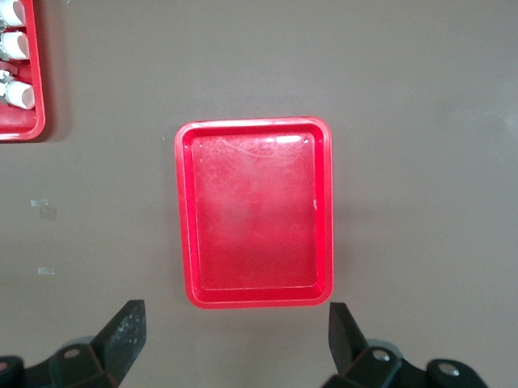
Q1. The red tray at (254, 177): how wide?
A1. 10.4 inches.

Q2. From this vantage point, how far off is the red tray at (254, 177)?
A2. 22.2 inches.

